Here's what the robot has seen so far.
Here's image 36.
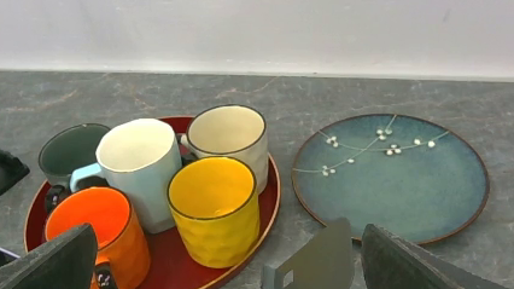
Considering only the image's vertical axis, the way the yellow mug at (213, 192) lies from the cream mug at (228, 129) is down.
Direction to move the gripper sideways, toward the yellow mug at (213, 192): left.
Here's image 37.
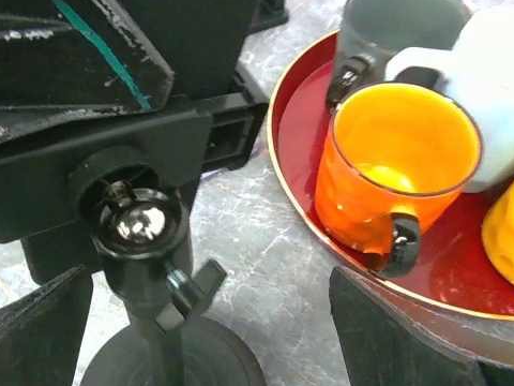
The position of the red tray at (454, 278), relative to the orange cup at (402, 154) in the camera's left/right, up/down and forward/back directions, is 1.1 in right, 3.5 in down and 0.7 in back.
